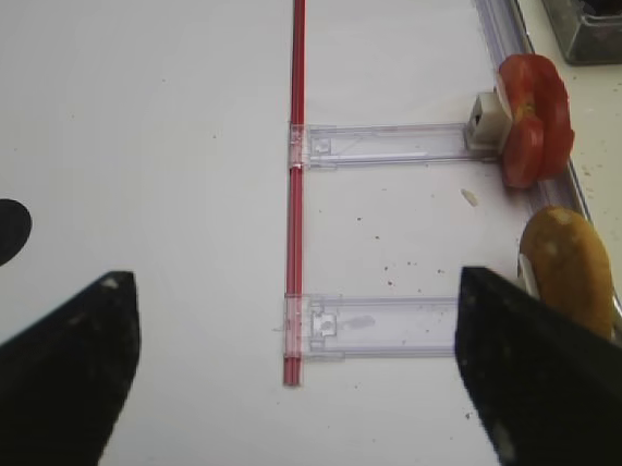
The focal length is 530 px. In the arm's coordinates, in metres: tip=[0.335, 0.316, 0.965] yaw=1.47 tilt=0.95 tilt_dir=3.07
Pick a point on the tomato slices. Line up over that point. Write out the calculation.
Tomato slices: at (533, 119)
Going straight down, the gripper lands at: (311, 442)
Gap right in the picture ≈ 0.145 m
Gap up in the picture ≈ 0.174 m
Picture right, in the arm's axes = (cos(yaw), sin(yaw)) = (cos(1.47), sin(1.47)) = (0.101, 0.995)
Picture up, in the arm's axes = (-sin(yaw), cos(yaw)) = (-0.995, 0.101)
Move = gap right × picture right + gap up × picture up = 0.145 × (0.101, 0.995) + 0.174 × (-0.995, 0.101) = (-0.158, 0.162) m
Target = tip + move = (0.335, 0.316) + (-0.158, 0.162) = (0.177, 0.478) m
Distance to move = √((-0.158)² + 0.162²) = 0.226 m
Already lined up (within 0.02 m)? 0.226 ≥ 0.02, so no
